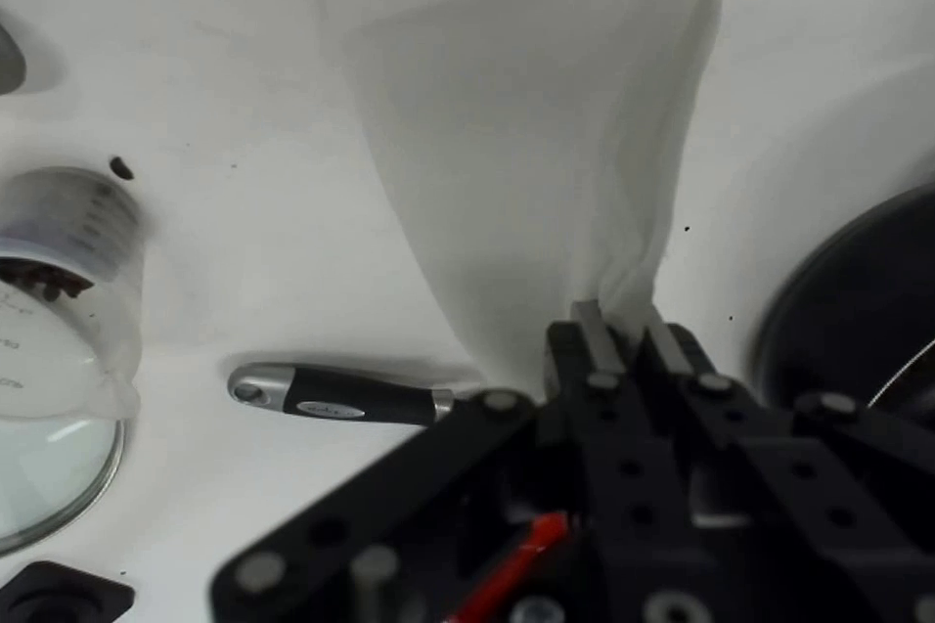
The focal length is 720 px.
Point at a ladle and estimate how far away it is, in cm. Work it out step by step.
Location: (373, 399)
Edges: (338, 421), (344, 367)
Apparent span = √((344 − 338)² + (421 − 367)²) = 54 px
True span ≈ 3.1 cm
Distance from the camera = focal length × true span ÷ apparent span = 720 × 3.1 ÷ 54 = 41.3 cm
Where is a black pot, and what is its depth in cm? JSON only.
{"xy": [871, 301], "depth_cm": 44.5}
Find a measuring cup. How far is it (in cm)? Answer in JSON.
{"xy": [118, 304], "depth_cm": 28.3}
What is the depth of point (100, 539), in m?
0.47
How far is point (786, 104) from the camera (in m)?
0.40
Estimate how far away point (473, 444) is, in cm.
11.0
